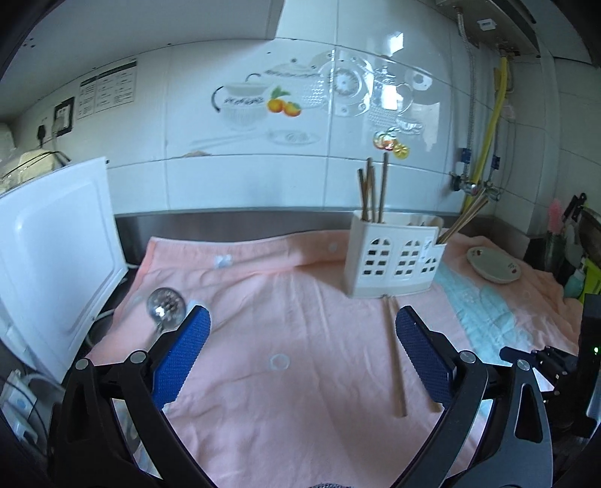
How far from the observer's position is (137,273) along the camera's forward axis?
37.8 centimetres

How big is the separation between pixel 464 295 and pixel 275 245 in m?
0.426

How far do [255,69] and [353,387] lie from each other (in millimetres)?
536

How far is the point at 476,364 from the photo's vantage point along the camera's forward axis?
5.7 centimetres

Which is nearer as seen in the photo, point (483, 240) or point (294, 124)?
point (294, 124)

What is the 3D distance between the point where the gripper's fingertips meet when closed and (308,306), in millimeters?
251

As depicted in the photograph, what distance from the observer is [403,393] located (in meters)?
0.222

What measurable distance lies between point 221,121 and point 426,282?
0.511 m

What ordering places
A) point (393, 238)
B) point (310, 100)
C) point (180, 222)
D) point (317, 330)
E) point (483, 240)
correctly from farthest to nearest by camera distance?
point (483, 240) → point (180, 222) → point (310, 100) → point (393, 238) → point (317, 330)

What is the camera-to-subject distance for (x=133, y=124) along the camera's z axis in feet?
1.076

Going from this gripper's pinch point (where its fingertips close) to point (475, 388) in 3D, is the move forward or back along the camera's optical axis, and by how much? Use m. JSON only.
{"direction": "back", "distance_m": 0.084}

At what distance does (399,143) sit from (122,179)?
620 millimetres

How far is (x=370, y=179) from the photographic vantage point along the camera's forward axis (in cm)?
28.7

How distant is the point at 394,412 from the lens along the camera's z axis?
199 mm

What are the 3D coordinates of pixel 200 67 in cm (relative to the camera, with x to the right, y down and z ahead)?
(-19.6, -33.4, 31.3)

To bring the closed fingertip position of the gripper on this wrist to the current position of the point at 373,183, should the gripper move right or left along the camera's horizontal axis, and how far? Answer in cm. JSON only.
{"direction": "right", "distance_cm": 9.3}

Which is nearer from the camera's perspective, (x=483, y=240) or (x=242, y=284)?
(x=242, y=284)

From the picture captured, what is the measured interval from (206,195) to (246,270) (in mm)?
172

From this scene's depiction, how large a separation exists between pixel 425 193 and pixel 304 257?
356 millimetres

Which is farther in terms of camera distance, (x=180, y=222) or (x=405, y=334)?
(x=180, y=222)

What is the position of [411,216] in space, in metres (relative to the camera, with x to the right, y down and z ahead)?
(0.210, -0.051, 0.411)

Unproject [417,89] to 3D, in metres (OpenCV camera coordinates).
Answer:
(0.267, -0.359, 0.405)

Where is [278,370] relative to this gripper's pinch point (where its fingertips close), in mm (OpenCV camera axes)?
(-30, 124, 126)

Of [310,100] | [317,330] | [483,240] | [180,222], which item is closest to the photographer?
[317,330]

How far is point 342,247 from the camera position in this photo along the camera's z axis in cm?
49.7

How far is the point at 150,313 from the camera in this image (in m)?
0.282

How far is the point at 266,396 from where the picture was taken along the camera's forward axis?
0.719 feet
